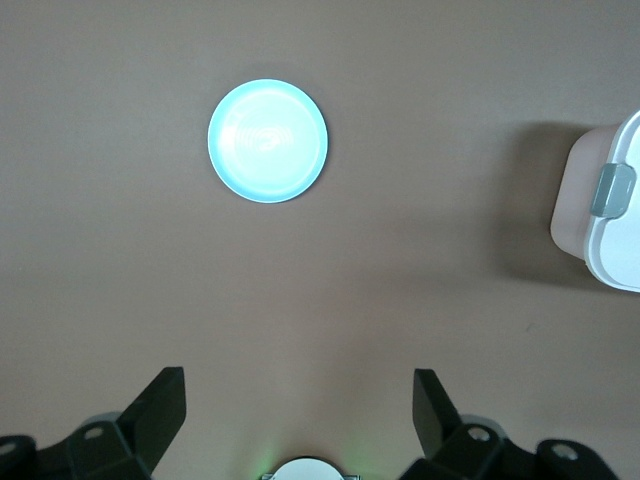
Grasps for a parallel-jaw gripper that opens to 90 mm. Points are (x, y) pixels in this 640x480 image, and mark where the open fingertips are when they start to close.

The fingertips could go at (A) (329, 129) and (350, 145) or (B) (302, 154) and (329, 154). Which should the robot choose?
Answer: B

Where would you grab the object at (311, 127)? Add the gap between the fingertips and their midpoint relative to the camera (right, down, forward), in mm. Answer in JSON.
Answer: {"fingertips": [[277, 120], [292, 79]], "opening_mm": 64, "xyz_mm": [-59, -222, 596]}

